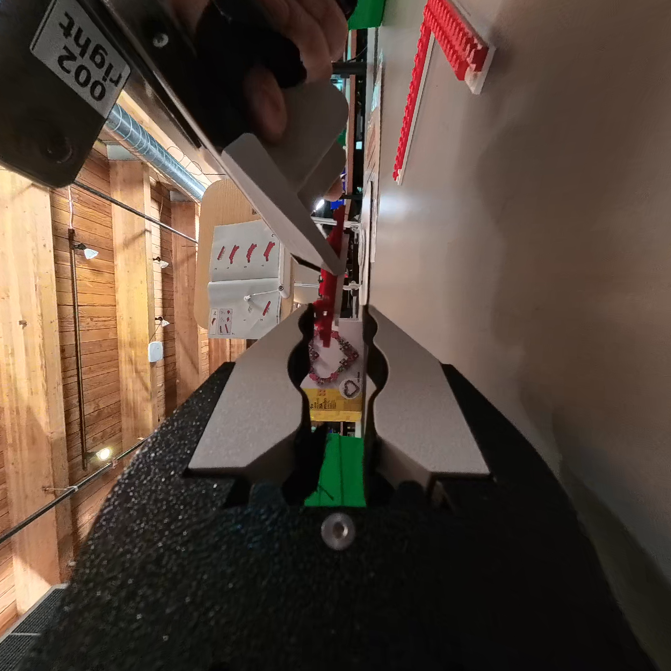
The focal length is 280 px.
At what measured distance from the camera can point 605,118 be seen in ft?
0.23

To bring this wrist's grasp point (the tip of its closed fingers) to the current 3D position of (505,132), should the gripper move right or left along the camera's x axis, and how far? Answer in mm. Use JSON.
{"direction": "right", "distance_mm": 68}

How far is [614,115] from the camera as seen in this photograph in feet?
0.23

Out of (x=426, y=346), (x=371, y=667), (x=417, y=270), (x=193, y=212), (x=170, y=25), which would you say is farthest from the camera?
(x=193, y=212)

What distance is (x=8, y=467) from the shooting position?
2241 mm

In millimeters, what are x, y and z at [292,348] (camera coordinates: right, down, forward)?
(-16, 5, 101)

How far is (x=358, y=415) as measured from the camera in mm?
604

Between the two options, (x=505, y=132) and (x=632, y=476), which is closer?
(x=632, y=476)

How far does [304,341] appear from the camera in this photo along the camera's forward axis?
107 mm

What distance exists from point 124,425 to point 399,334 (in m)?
4.45

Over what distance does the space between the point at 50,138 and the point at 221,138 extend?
107 millimetres

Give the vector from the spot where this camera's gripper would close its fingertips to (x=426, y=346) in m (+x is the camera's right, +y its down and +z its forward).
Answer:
(0.065, 0.023, 0.048)

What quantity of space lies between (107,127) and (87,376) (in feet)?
7.83

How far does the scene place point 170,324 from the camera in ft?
14.80

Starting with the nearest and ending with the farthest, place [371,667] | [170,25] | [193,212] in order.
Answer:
[371,667] → [170,25] → [193,212]

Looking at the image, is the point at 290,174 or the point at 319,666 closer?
the point at 319,666

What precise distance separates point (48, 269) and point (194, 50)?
10.024ft

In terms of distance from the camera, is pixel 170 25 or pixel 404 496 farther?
pixel 170 25

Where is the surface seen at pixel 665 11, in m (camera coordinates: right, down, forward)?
(0.069, -0.067, 0.059)

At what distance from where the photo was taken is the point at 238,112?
11.1 centimetres

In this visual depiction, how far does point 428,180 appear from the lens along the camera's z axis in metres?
0.20

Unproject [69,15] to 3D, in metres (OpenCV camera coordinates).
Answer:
(-0.118, -0.141, 0.124)

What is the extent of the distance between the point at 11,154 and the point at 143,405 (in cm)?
414.0

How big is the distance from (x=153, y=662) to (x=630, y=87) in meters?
0.14

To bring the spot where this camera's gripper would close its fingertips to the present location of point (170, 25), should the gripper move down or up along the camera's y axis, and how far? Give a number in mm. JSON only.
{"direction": "up", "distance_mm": 90}

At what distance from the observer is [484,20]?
0.13 meters

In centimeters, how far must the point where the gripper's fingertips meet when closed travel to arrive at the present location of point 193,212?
527.2
